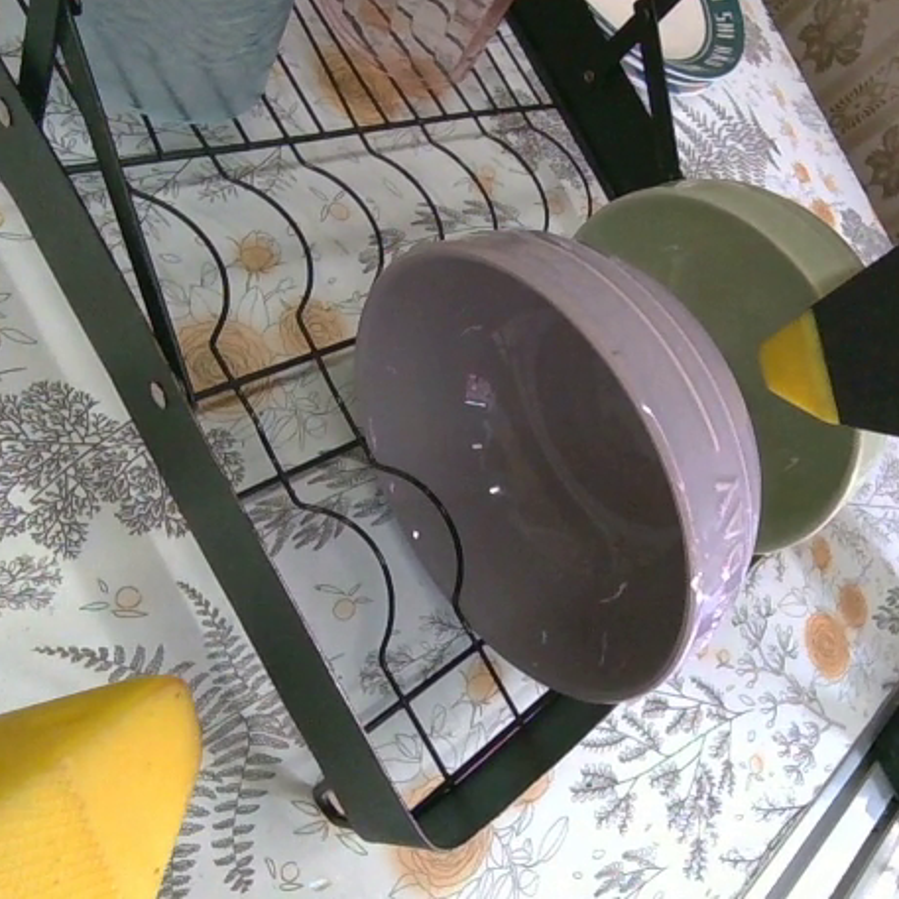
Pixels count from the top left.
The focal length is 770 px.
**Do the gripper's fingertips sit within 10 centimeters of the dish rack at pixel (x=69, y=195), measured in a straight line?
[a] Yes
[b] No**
[b]

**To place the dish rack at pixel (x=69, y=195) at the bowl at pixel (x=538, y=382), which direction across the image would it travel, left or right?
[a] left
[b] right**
[b]

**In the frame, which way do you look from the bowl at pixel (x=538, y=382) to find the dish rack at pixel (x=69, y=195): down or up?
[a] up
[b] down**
[a]

